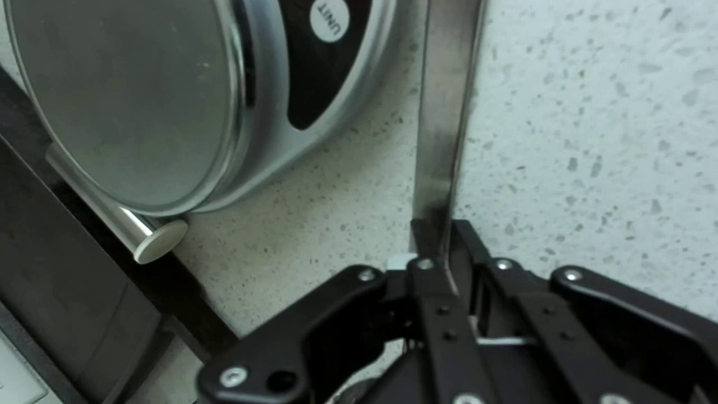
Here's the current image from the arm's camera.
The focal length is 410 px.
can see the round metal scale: YES
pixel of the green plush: not found
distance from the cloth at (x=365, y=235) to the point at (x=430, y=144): no cloth visible
